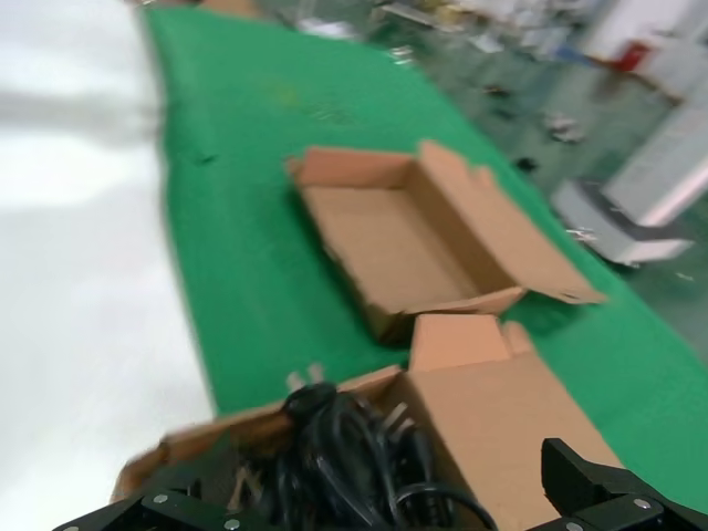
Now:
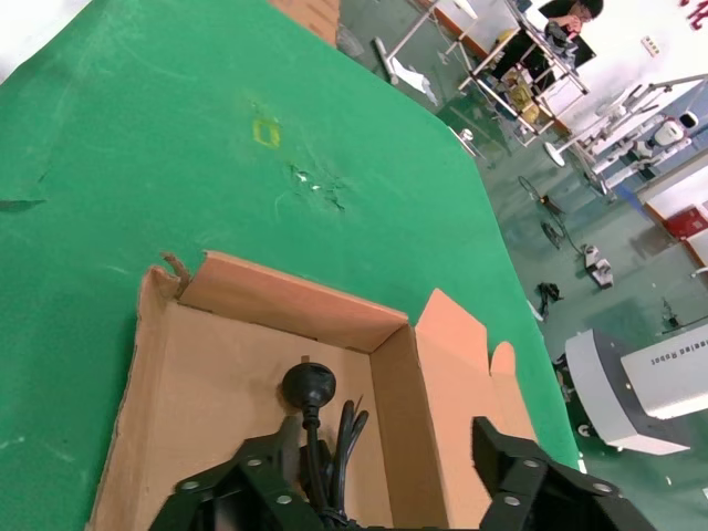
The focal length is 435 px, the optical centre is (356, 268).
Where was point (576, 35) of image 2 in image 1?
out of view
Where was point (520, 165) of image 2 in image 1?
[457, 68]
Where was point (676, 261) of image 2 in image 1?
[632, 95]
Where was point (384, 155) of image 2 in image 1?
[353, 85]
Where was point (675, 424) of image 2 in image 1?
[672, 227]
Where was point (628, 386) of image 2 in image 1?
[614, 209]
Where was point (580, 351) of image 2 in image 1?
[568, 201]
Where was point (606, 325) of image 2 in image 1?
[586, 174]
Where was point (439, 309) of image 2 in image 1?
[431, 149]
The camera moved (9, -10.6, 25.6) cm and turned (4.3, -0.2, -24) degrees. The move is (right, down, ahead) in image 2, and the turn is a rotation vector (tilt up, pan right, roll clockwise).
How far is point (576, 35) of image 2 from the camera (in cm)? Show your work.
In image 1: out of view, so can't triangulate
Estimated depth ≈ 377.4 cm
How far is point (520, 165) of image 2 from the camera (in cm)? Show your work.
In image 1: (457, 68)
Lens distortion: small
Without the rotation = (457, 68) rotated by (-4.3, 0.2, 24) degrees = (520, 162)
Parallax in y = 162 − 165 = -3 px, too small to triangulate
Estimated depth ≈ 399.5 cm
